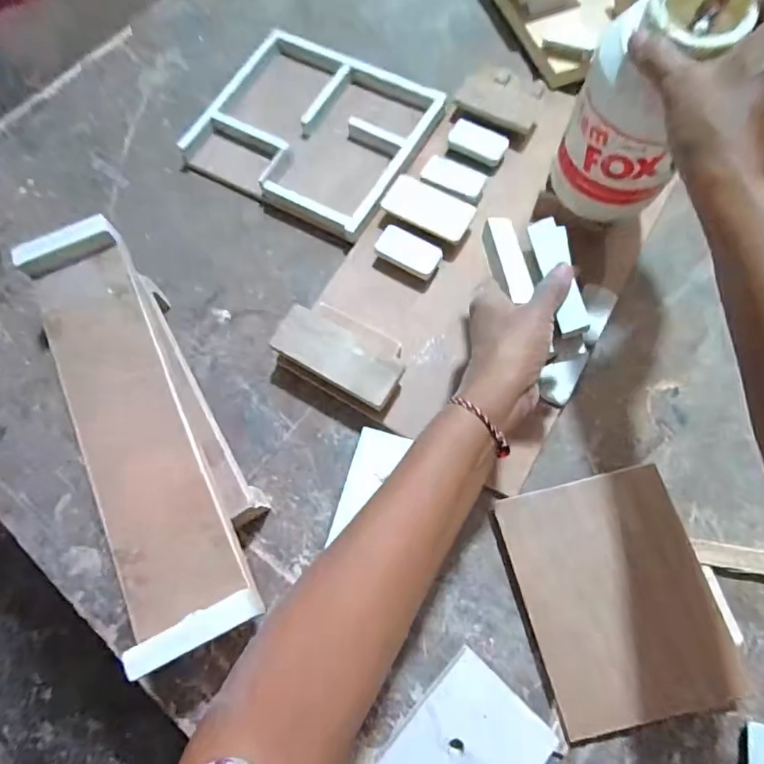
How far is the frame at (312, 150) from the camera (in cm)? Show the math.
Edges: (222, 89), (402, 173)
True span ≈ 21.0 cm
Span in the image = sqrt((402 - 222)^2 + (173 - 89)^2) = 199 px
Focal length ≈ 480 px
Depth = focal length * true span / span in the image = 480 * 21.0 / 199 = 50.7 cm
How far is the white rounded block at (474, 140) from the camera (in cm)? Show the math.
Edges: (449, 130), (504, 155)
True span ≈ 6.1 cm
Span in the image = sqrt((504 - 449)^2 + (155 - 130)^2) = 60 px
Depth = focal length * true span / span in the image = 480 * 6.1 / 60 = 48.8 cm
